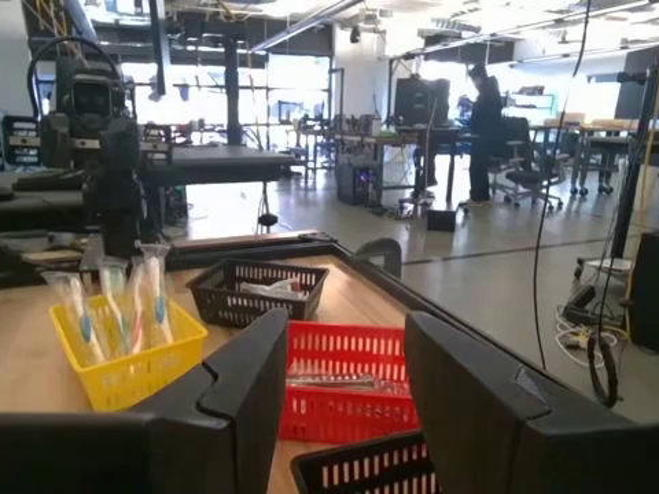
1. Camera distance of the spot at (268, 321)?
I'd say 9.5 cm.
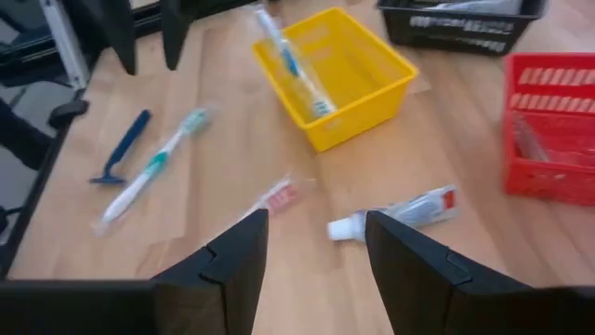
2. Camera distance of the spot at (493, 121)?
I'd say 28.0 cm.
